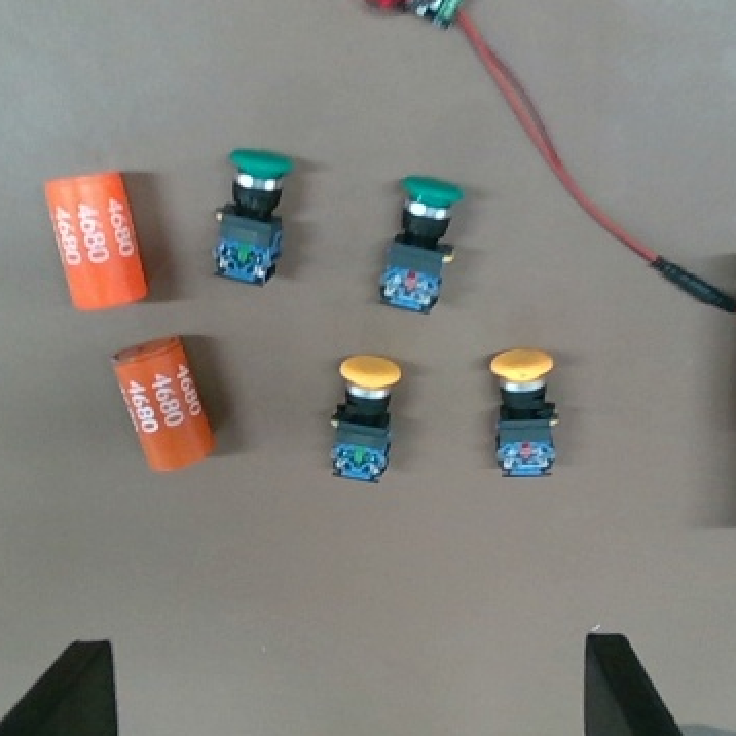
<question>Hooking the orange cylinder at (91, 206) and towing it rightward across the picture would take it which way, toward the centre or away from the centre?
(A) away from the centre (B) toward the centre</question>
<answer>(B)</answer>
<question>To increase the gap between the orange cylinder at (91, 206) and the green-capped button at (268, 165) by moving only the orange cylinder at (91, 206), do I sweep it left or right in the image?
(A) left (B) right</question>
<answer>(A)</answer>
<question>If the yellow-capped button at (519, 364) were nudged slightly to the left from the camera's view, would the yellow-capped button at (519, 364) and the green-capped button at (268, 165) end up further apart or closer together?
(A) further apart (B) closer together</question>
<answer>(B)</answer>
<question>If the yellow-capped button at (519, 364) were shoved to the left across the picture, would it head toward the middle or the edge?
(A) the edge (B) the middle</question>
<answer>(B)</answer>
